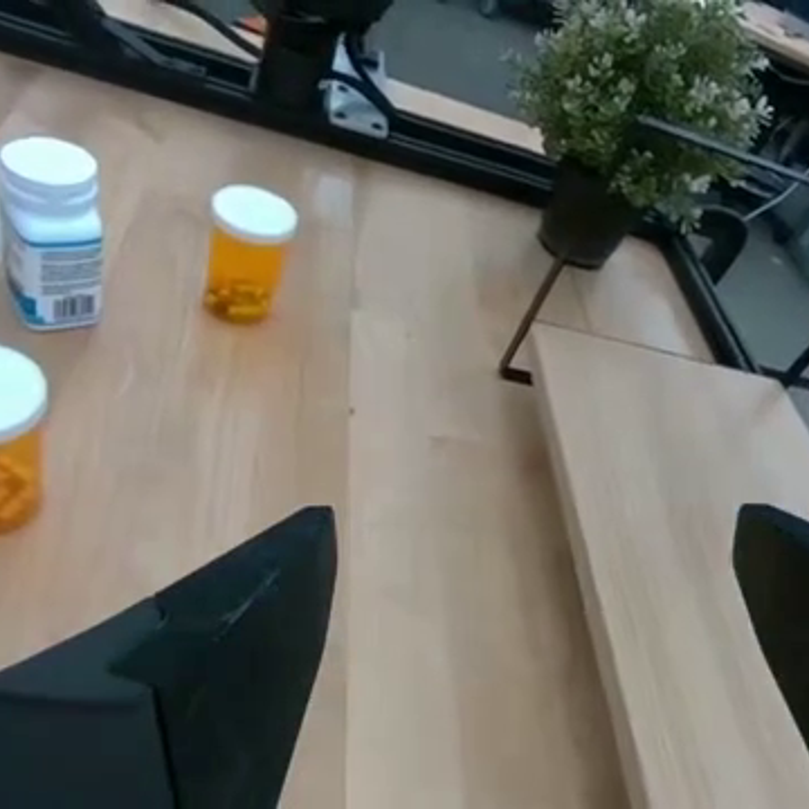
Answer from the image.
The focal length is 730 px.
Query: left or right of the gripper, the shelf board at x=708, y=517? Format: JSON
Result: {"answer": "right"}
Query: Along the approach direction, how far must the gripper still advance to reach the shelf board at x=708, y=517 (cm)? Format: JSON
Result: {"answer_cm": 23.9}
